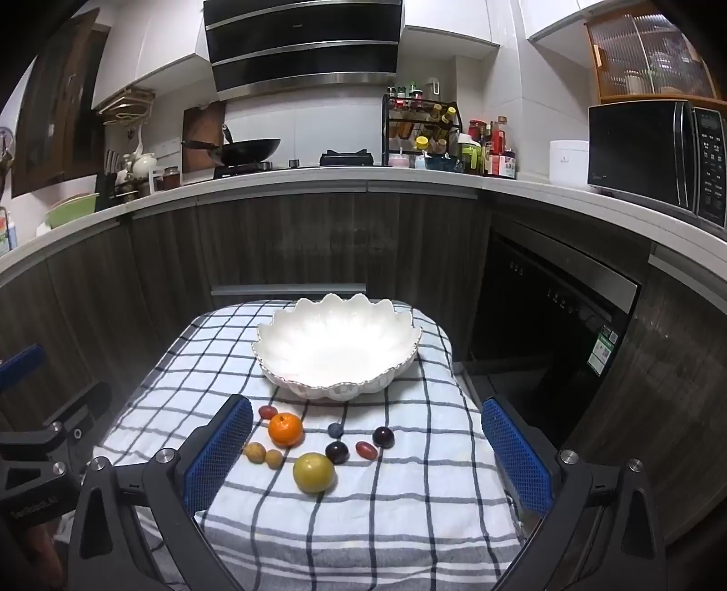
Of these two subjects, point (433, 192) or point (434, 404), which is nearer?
point (434, 404)

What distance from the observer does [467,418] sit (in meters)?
0.366

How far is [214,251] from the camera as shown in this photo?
869 mm

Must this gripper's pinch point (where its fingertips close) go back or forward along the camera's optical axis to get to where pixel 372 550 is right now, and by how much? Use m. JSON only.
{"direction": "forward", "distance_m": 0.074}

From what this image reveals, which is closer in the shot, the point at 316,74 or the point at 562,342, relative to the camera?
the point at 562,342

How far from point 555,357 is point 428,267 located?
0.527 m

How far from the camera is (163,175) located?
107.6 centimetres

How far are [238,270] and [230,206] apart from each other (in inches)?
9.00

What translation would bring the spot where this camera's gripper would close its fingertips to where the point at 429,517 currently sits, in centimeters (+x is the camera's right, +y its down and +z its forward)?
(6.5, 18.1, 10.6)

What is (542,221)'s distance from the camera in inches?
20.69

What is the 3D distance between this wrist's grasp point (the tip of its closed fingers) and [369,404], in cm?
29.1

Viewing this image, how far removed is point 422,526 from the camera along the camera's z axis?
22.6 centimetres

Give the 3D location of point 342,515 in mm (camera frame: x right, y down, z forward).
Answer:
(-27, 216, 240)

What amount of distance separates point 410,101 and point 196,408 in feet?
4.211

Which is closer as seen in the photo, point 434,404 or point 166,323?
point 434,404

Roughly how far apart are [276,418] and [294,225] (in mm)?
669

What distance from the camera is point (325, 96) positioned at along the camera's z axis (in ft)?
3.495

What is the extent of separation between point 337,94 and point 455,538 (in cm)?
157.5

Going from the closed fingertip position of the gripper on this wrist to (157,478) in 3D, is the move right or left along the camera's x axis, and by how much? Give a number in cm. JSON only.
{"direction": "left", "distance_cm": 5.8}

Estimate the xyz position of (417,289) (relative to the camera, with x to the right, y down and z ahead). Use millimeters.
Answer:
(175, -80, 960)

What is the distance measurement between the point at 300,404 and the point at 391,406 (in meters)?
0.137

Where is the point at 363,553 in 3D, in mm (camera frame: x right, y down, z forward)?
(-4, 239, 202)

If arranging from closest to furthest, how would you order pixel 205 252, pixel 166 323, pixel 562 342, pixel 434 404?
pixel 434 404 < pixel 562 342 < pixel 205 252 < pixel 166 323

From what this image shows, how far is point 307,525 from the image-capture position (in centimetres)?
22.6

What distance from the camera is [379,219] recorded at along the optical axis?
2.769ft

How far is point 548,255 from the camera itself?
51.6 cm

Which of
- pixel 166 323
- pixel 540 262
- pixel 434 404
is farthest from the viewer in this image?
pixel 166 323
